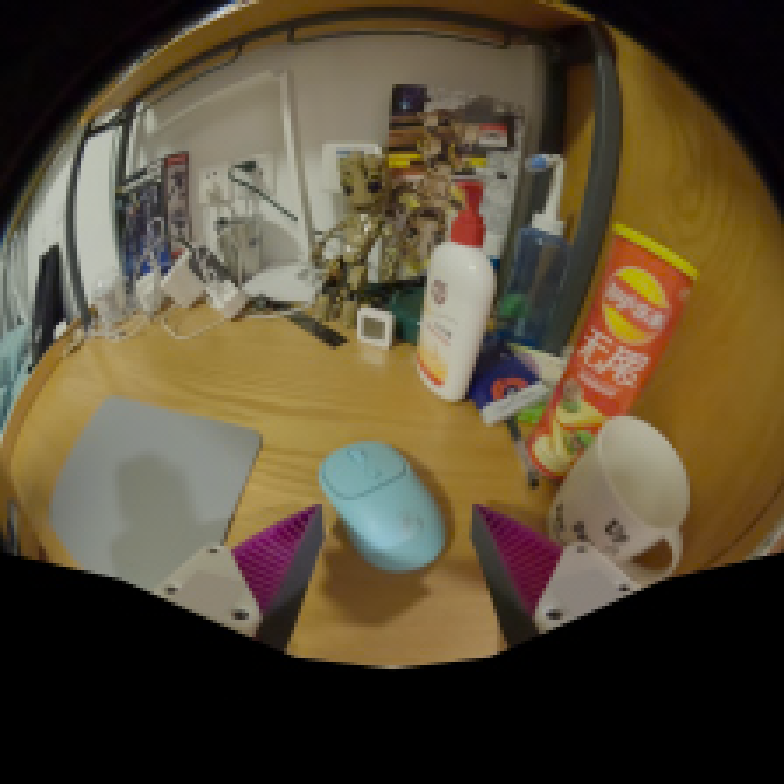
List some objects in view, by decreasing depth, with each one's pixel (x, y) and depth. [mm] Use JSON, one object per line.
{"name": "white power adapter", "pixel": [148, 288], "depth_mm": 411}
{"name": "white power adapter", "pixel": [180, 281], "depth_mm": 390}
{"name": "white power adapter", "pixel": [225, 299], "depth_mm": 375}
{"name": "small white square device", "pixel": [376, 327], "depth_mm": 354}
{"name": "Groot figurine", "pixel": [362, 176], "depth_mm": 316}
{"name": "white pump bottle", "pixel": [460, 288], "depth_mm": 228}
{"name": "white mug", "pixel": [628, 491], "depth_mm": 185}
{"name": "light blue computer mouse", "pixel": [393, 523], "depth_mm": 176}
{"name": "red chip canister", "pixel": [638, 302], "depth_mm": 129}

